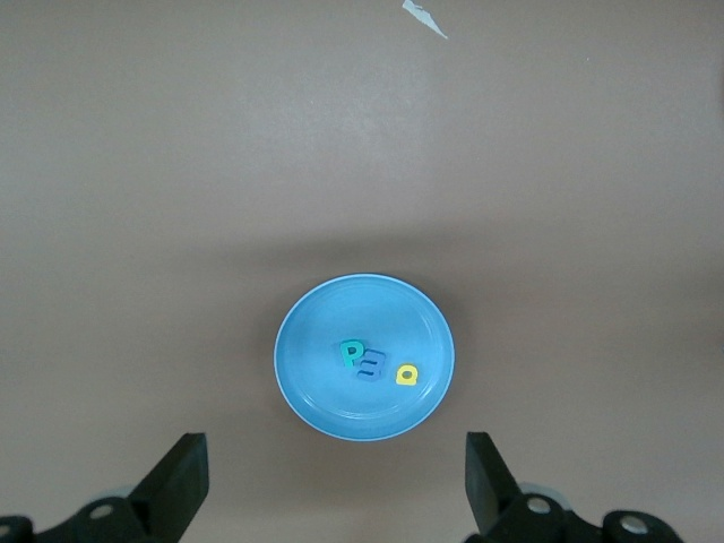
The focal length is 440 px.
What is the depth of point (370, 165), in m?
0.458
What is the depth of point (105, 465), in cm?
52.6
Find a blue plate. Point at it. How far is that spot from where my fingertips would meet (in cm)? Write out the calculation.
Where the fingertips would meet: pixel (337, 442), depth ~ 16.4 cm
Blue plate: pixel (365, 351), depth ~ 49.4 cm
Forward = object depth - fingertip depth = 49.4 - 16.4 = 33.0 cm
Right of the fingertips ~ 1.1 cm
Down from the fingertips ~ 2.2 cm
Total distance = sqrt(forward**2 + right**2 + down**2) = sqrt(33.0**2 + 1.1**2 + 2.2**2) = 33.1 cm
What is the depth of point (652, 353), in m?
0.516
